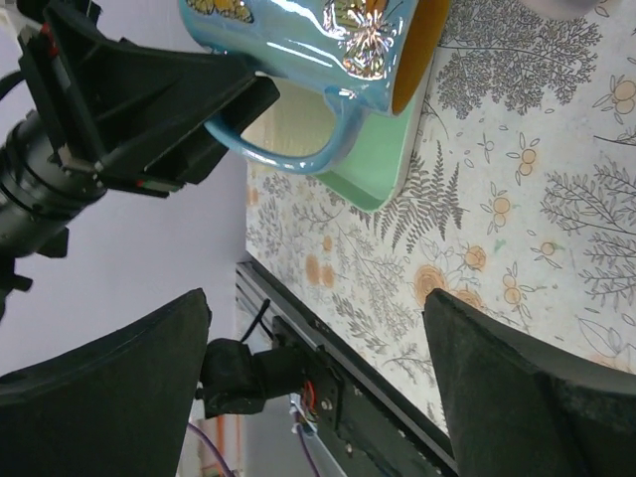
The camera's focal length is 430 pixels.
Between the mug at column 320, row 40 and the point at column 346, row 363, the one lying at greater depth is the point at column 346, row 363.
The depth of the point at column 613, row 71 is 22.1 centimeters.
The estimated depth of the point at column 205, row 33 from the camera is 20.2 centimeters.
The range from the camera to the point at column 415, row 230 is 36.8 centimeters.
